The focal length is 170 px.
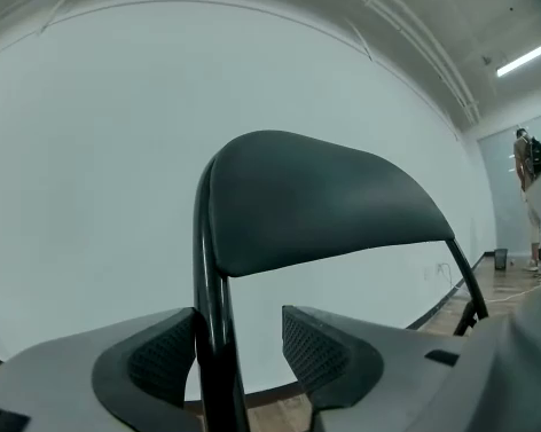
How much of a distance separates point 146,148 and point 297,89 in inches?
26.78

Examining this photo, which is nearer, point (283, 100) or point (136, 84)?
point (136, 84)

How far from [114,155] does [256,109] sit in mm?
511

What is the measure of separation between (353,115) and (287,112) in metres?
0.443

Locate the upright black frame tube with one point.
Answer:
(214, 392)

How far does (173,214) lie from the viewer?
0.433 meters

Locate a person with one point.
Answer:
[530, 162]

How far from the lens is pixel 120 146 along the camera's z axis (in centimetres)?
38.8

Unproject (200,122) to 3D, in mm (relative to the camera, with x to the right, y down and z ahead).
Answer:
(-221, -314, 501)

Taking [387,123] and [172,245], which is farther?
[387,123]

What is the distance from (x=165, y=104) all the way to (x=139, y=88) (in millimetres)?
136

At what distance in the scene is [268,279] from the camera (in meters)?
0.509

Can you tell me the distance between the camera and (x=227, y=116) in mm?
543

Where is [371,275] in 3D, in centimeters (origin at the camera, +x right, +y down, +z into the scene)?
(44.8, 25.1, 69.8)

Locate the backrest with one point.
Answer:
[322,203]

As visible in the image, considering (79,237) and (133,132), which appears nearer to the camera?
(79,237)

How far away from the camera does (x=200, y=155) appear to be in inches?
19.14

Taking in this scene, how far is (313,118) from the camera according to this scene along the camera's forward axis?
0.705 metres

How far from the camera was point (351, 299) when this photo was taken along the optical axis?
0.634m

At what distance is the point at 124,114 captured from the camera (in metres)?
0.399
